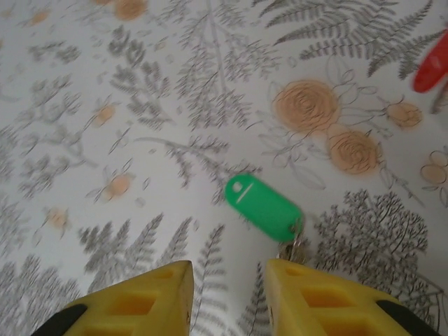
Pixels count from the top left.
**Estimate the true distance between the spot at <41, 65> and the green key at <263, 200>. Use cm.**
21.5 cm

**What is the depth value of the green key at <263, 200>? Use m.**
0.153 m

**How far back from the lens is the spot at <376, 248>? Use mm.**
139 mm

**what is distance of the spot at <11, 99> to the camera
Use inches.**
8.5 in

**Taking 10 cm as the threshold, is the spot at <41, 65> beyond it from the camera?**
yes

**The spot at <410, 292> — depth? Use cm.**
13.0 cm

